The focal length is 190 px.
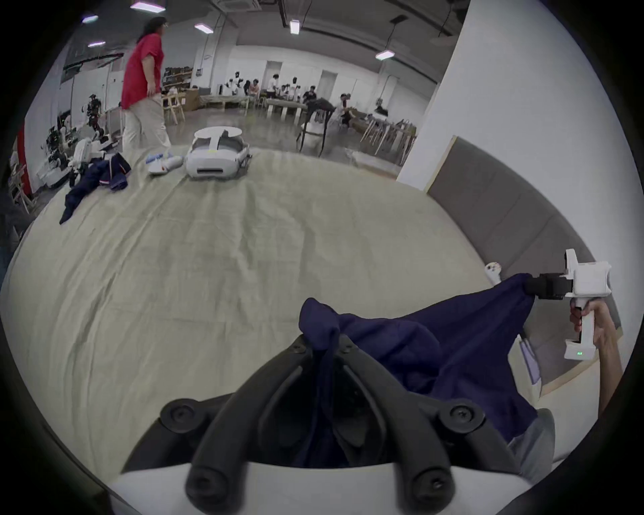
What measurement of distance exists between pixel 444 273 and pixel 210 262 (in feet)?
1.782

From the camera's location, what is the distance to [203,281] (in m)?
0.258

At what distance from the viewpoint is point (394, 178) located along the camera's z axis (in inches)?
102.04

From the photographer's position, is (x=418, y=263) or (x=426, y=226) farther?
(x=426, y=226)

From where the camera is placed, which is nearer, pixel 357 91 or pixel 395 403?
pixel 395 403

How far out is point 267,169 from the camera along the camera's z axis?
573 millimetres

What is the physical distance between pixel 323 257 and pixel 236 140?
0.514m

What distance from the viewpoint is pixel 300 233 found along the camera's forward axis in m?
0.391

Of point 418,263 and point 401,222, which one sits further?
point 401,222

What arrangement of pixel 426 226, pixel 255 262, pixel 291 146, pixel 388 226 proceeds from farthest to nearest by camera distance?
1. pixel 291 146
2. pixel 426 226
3. pixel 388 226
4. pixel 255 262

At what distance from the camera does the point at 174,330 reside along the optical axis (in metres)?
0.195

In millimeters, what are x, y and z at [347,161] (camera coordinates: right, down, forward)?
(385, -1461, 2631)

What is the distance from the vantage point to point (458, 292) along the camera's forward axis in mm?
415

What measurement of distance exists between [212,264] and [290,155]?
0.631 metres

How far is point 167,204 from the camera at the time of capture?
0.342m

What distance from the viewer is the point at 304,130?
240.8cm

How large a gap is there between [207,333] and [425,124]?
160.7cm

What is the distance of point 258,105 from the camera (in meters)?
4.941

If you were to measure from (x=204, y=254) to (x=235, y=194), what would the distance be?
0.208 meters

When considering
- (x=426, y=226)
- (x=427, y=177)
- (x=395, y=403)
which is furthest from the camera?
(x=427, y=177)

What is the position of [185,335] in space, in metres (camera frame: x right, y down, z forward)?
(-0.181, 0.102, 0.197)

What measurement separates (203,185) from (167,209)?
0.414 ft

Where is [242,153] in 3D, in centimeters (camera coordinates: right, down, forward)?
(-24.1, -31.7, 48.7)
